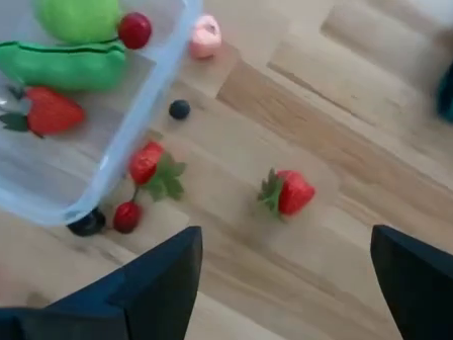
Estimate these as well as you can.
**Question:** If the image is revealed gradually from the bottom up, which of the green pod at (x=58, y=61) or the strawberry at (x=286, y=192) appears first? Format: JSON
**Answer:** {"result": "the strawberry"}

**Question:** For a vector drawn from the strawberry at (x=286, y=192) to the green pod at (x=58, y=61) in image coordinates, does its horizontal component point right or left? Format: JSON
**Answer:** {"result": "left"}

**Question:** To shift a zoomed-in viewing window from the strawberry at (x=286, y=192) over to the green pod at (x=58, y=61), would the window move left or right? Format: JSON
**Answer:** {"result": "left"}

